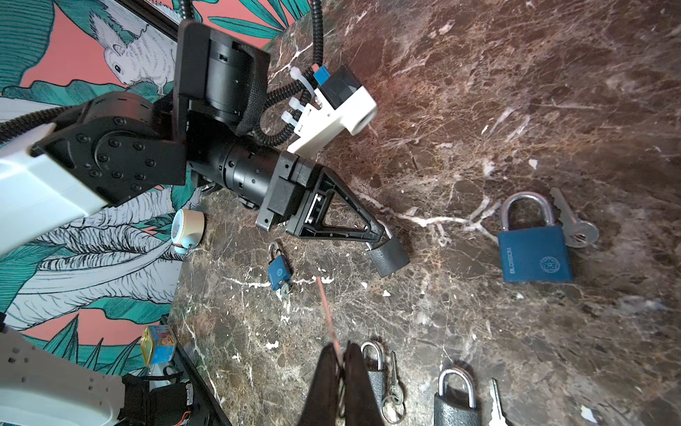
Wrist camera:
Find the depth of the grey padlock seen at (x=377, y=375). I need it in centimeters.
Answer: 22
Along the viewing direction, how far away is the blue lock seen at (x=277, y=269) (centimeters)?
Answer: 35
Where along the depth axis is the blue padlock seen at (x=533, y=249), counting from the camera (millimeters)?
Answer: 165
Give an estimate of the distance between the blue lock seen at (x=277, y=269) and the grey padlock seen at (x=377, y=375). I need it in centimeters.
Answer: 19
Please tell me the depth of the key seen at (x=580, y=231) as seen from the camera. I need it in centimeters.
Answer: 16
